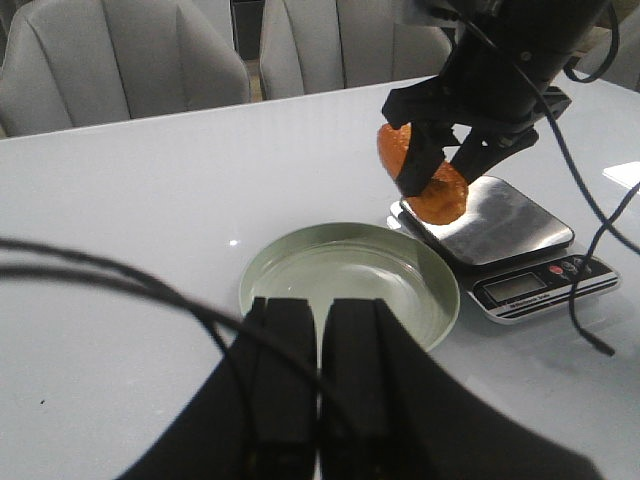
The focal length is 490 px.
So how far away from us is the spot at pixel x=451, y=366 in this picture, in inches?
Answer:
15.9 inches
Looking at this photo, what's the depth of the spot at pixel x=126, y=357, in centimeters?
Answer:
41.8 centimeters
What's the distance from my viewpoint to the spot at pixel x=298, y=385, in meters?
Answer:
0.082 meters
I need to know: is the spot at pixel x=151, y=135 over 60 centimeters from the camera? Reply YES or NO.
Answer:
YES
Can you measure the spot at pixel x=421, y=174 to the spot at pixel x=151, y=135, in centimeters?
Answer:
57.2 centimeters
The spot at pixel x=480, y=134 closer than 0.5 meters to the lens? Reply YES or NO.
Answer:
YES
